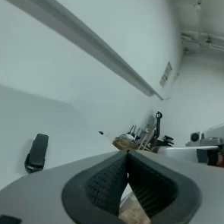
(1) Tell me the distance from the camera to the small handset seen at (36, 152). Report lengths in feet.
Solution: It's roughly 1.1 feet from the lens.
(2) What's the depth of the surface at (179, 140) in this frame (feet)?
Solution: It's roughly 7.8 feet from the lens.
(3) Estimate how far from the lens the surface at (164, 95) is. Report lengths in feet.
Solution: I'd estimate 8.4 feet.
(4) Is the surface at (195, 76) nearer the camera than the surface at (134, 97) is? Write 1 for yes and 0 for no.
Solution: 0
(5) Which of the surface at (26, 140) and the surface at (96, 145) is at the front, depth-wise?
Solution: Looks like the surface at (26, 140).
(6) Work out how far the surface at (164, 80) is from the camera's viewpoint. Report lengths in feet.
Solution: Roughly 7.2 feet from the viewpoint.
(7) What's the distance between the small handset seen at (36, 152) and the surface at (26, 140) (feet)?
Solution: Approximately 0.5 feet.
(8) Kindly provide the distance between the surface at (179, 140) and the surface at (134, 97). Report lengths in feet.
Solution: Roughly 5.2 feet.
